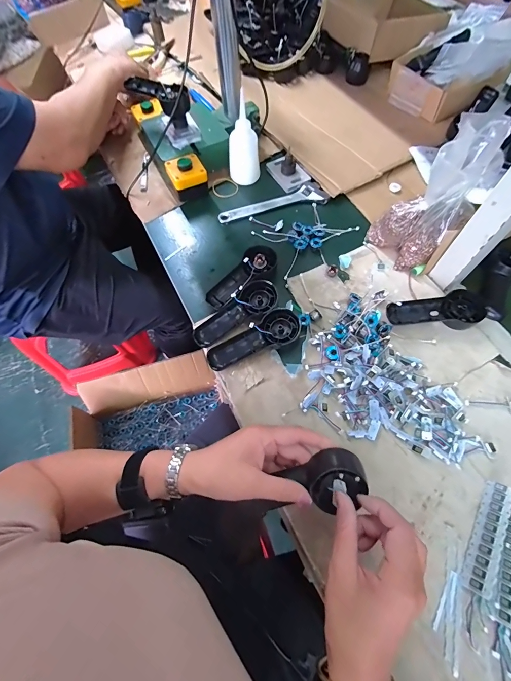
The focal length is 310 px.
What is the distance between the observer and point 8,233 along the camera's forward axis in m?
0.62

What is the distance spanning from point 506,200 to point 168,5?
4.491 feet

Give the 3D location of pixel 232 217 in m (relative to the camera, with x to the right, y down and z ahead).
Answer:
(-0.046, -0.250, 0.632)

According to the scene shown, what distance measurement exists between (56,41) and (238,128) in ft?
3.16

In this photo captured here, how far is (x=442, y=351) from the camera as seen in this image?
1.579ft

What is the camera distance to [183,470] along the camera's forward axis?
0.32 m

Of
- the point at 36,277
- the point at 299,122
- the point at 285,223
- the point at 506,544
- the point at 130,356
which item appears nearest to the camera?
the point at 506,544

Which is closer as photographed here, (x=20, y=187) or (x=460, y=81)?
(x=20, y=187)

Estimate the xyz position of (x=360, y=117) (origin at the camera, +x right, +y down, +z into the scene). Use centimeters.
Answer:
(26.7, -56.7, 78.9)

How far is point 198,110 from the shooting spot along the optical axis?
2.332 feet

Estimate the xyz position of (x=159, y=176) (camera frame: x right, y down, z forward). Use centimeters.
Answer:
(-21.5, -36.9, 69.6)

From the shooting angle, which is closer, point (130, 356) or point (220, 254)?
point (220, 254)

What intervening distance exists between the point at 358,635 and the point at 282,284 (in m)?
0.45

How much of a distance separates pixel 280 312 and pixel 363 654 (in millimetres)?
385

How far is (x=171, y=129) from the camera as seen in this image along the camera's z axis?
66.0 centimetres

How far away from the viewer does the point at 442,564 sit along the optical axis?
36.8 centimetres

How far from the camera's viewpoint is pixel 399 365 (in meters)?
0.47

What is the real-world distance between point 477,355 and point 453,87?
0.63 metres

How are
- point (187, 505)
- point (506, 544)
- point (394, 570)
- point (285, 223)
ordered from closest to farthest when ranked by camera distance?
1. point (394, 570)
2. point (506, 544)
3. point (187, 505)
4. point (285, 223)

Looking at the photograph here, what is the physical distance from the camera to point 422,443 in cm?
41.8

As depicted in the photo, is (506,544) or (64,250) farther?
(64,250)

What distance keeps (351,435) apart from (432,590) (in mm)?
186

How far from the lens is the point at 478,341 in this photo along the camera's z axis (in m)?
0.49
